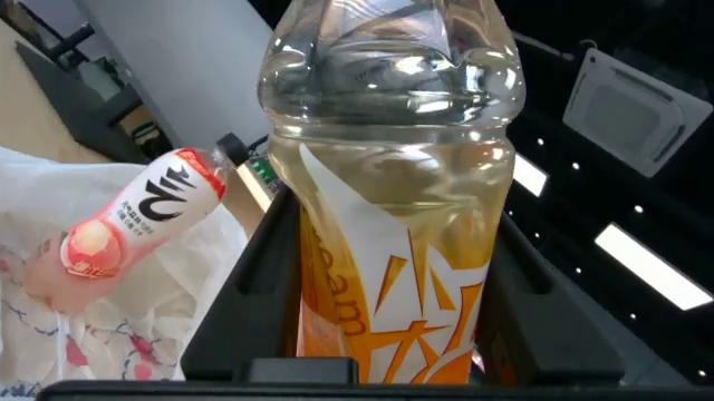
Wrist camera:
which is deeper point 179,138 or point 216,218 Point 179,138
How much distance separates the camera from point 218,65? No need to be exact. Write numbers in words. Seventy-five centimetres
Can you tell if point 109,363 is closer to the camera than point 260,350? Yes or no? No
depth check: point 167,258 vs point 90,305, which is farther Point 167,258
Kindly provide the distance between point 167,258 and point 90,305. No need to be exact. Write numbers in words. Ten centimetres
